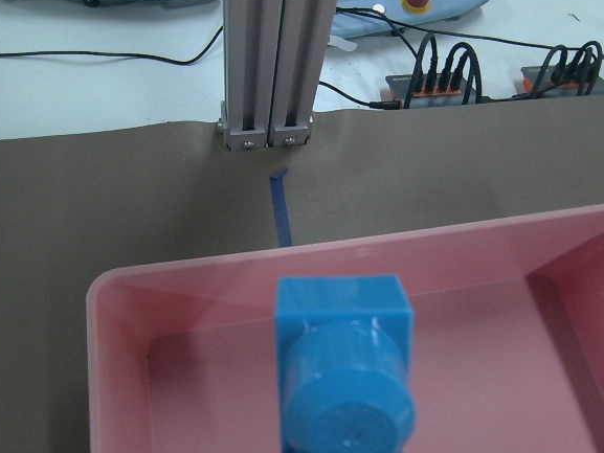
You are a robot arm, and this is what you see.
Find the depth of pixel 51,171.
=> 14.2 in
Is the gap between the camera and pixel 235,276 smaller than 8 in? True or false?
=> false
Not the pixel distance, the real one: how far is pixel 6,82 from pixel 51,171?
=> 9.0 in
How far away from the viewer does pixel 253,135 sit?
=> 14.6 in
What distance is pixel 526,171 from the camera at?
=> 16.5 in
